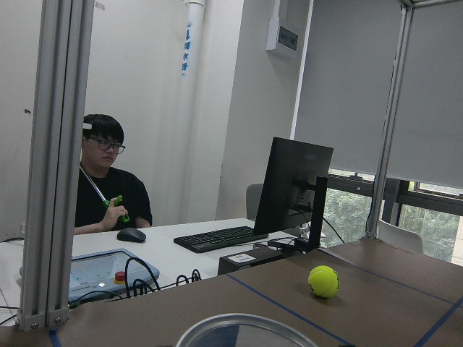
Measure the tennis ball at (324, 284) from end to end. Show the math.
Real size ≈ 6.8 cm
Opposite edges: (324, 265), (324, 297)
Size in pixels = 297 − 265 = 32 px
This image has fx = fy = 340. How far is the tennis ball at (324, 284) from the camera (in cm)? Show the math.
Distance from the camera = focal length × real size ÷ size in pixels = 340 × 6.8 ÷ 32 = 72.2 cm
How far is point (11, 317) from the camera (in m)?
0.70
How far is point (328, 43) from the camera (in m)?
2.85
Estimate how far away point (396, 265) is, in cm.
104.6
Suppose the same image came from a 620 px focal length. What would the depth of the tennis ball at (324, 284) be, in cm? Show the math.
Distance from the camera = focal length × real size ÷ size in pixels = 620 × 6.8 ÷ 32 = 131.8 cm
